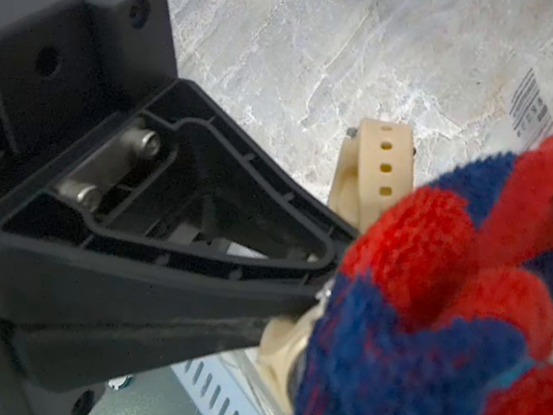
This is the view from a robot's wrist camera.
### depth check: point (x=82, y=332) vs point (x=291, y=117), which is farther
point (x=291, y=117)

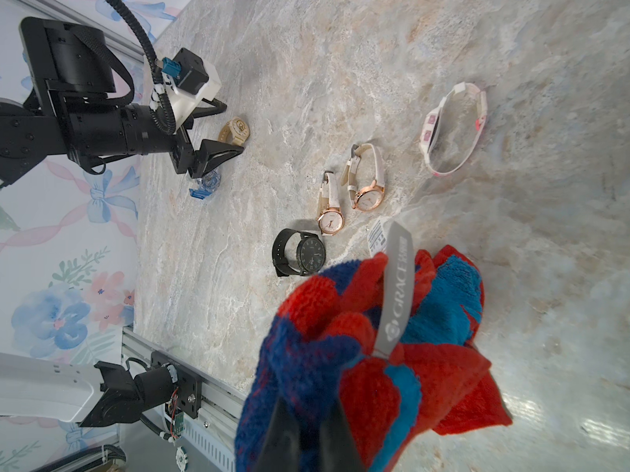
### depth check: point (x=490, y=313) vs point (x=108, y=385), which is farther
point (x=108, y=385)

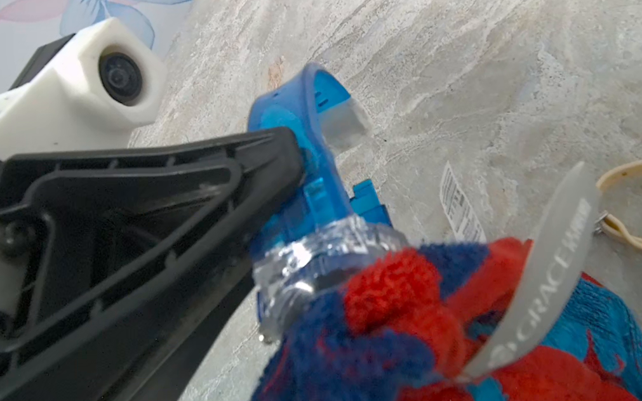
### depth check: point (x=326, y=63) vs point (x=463, y=134), which is farther
point (x=326, y=63)

